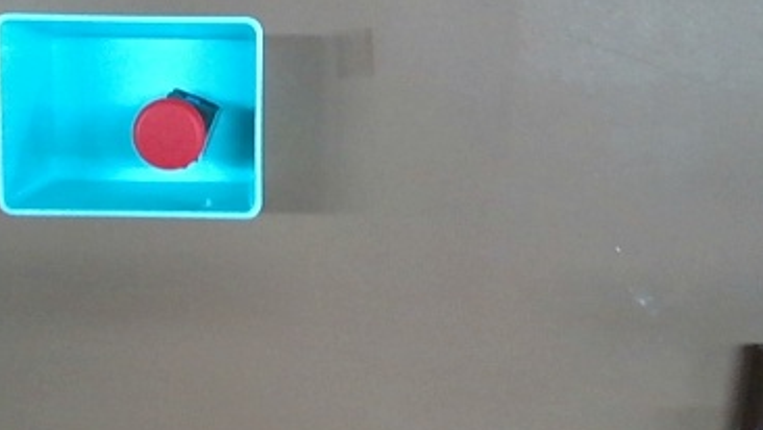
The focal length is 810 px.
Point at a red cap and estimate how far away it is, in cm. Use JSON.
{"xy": [169, 126], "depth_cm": 42.3}
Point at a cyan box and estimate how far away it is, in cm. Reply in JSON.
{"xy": [76, 76], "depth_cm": 49.7}
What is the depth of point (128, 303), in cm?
51.6
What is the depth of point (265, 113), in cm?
50.2
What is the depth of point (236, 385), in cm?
52.4
